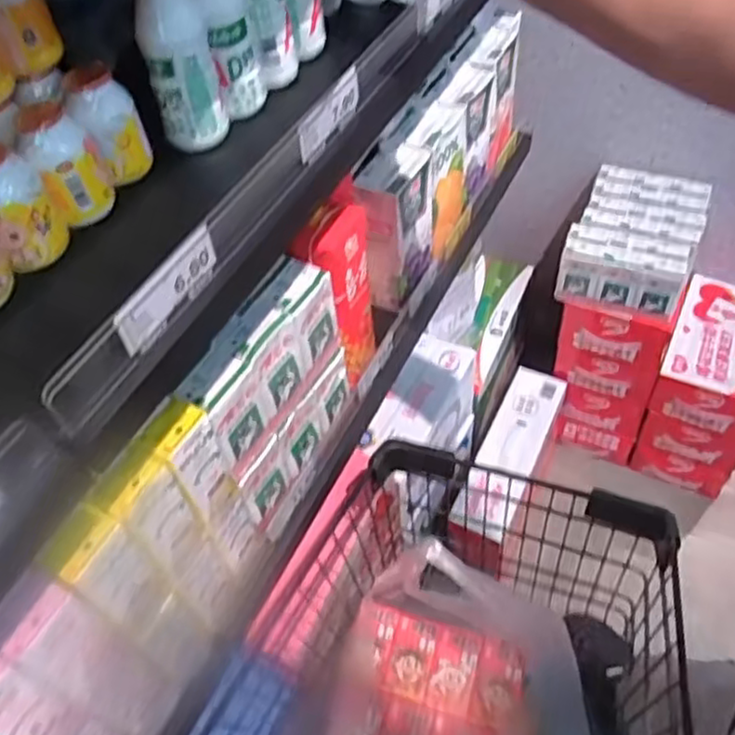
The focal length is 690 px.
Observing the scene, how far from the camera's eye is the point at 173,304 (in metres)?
0.434

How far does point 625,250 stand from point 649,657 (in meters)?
0.686

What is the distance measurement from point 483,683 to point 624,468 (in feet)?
2.908

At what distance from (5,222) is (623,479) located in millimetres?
1402

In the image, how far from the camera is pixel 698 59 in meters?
0.399

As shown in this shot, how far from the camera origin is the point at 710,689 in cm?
59.2

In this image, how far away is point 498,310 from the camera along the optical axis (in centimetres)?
137.6

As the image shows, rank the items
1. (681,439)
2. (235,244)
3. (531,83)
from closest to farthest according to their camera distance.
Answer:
(235,244) → (531,83) → (681,439)

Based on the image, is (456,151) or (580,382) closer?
(456,151)

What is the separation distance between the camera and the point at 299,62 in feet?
2.014

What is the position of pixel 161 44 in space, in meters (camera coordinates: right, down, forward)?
(-0.148, -0.232, 0.483)

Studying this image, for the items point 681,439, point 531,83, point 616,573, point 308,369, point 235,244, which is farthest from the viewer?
point 681,439

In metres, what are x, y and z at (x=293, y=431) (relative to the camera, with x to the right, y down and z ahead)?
(-0.077, 0.066, 0.712)

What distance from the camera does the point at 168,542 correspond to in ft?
1.753

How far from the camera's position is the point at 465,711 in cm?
75.7

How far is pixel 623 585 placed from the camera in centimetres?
81.8

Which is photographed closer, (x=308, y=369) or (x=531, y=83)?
(x=308, y=369)

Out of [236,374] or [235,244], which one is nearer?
[235,244]

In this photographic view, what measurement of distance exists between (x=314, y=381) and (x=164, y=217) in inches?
9.19

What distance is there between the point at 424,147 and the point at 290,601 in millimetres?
549

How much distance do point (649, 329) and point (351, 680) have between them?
0.777m

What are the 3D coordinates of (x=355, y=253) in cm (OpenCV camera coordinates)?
(-1.3, -11.7, 69.7)

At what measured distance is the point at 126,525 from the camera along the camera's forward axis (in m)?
0.486
